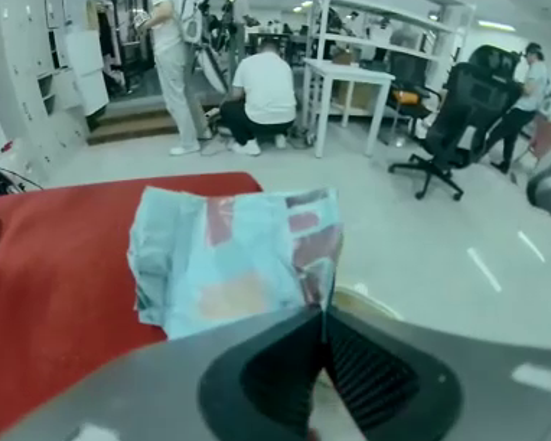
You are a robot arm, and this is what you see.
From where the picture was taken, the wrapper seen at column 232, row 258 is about 0.142 meters away.
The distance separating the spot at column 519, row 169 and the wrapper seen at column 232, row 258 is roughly 3.860 meters.
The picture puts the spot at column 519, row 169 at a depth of 1.810 meters.
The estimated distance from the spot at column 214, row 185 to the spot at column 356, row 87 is 2.679 meters.
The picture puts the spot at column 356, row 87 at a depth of 2.187 meters.
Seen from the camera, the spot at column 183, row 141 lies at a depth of 1.851 meters.
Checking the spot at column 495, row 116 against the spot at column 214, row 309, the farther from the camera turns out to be the spot at column 495, row 116.
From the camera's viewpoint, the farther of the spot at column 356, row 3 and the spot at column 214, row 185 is the spot at column 356, row 3.
